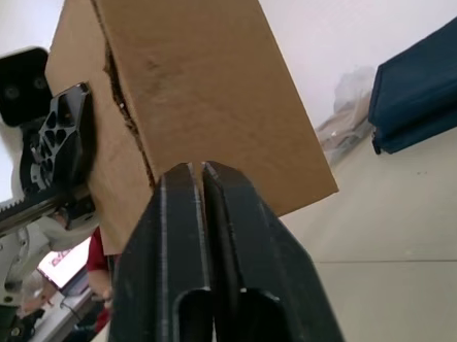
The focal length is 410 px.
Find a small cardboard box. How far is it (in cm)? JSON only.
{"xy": [165, 33], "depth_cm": 13.1}
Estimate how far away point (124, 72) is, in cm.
12.4
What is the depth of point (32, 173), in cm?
24.0
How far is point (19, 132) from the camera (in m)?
0.25
